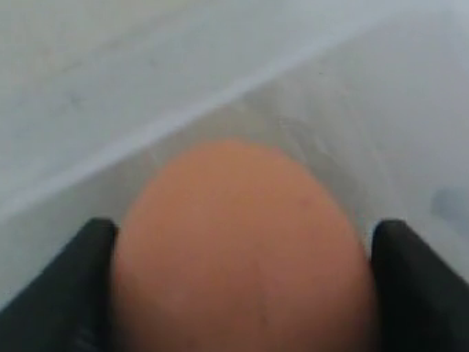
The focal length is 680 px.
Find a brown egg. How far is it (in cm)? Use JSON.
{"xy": [242, 289], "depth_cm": 9.2}
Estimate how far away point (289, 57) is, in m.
0.14
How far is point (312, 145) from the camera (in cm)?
14.1
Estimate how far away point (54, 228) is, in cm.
13.4
